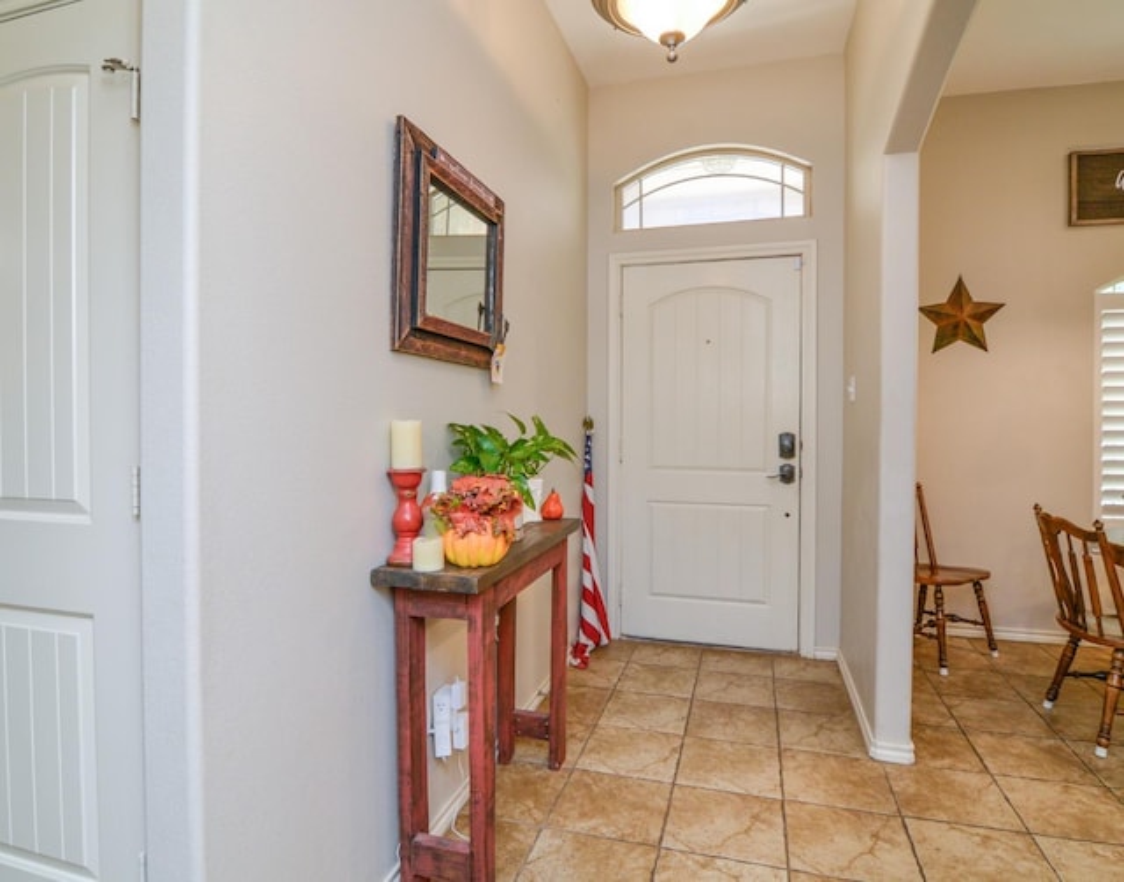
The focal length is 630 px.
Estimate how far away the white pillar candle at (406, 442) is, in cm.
160.3
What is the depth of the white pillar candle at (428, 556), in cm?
154.4
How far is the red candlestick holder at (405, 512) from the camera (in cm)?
161.2
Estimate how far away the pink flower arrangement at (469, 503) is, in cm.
160.9
